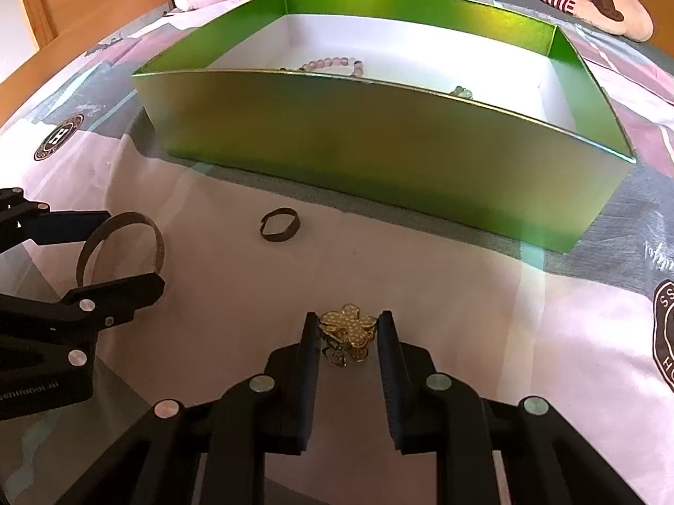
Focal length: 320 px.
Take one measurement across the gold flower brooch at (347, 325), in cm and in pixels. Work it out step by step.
True span ≈ 2.4 cm
Opposite edges: (345, 304), (352, 361)
Span in the image = √((352 - 345)² + (361 - 304)²) = 57 px
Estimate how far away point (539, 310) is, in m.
0.135
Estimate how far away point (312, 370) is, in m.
0.088
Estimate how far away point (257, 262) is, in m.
0.155
